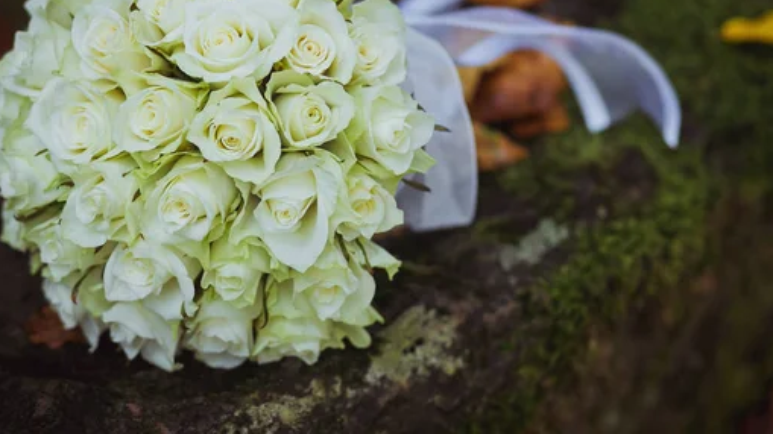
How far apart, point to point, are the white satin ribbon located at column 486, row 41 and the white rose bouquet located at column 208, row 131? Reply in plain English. Taking depth into account, the white satin ribbon located at column 486, row 41 and the white rose bouquet located at column 208, row 131 are 22.9 cm apart.
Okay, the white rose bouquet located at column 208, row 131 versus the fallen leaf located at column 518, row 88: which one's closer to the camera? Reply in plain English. From the camera's viewpoint, the closer of the white rose bouquet located at column 208, row 131 and the fallen leaf located at column 518, row 88 is the white rose bouquet.
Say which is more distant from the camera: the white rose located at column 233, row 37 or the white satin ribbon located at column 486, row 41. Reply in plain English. Looking at the white rose located at column 233, row 37 and the white satin ribbon located at column 486, row 41, the one further back is the white satin ribbon.
